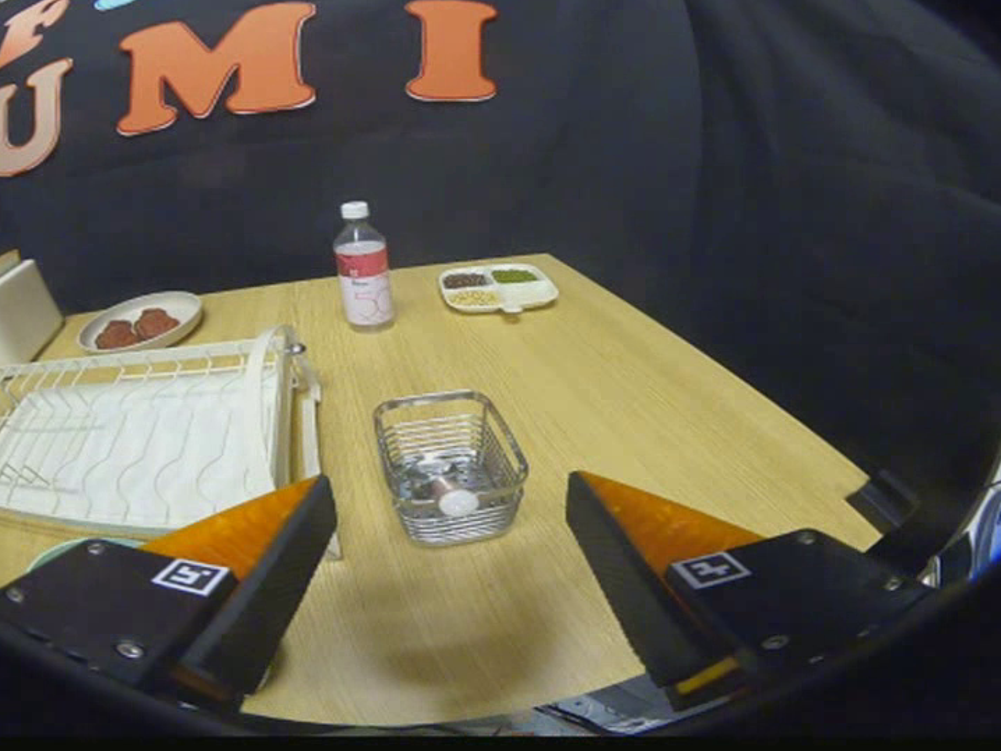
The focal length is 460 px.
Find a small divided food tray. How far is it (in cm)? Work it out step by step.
Position in the image: (506, 287)
Opposite edges: (439, 287), (555, 287)
Apparent size = 555 - 439 = 116 px
Real size ≈ 16.8 cm
Depth = focal length × real size / apparent size = 460 × 16.8 / 116 = 66.6 cm
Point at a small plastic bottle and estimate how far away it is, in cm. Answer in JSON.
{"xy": [363, 266], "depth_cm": 51.2}
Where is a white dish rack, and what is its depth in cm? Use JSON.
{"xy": [121, 440], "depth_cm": 36.0}
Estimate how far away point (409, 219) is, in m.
0.76
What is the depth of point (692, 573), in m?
0.07
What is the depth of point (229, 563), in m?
0.08
